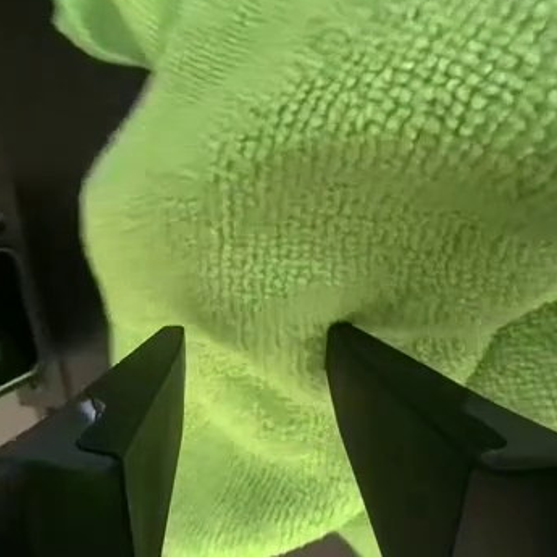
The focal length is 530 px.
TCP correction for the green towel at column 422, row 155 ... right: 0.8 inches, up: 1.7 inches
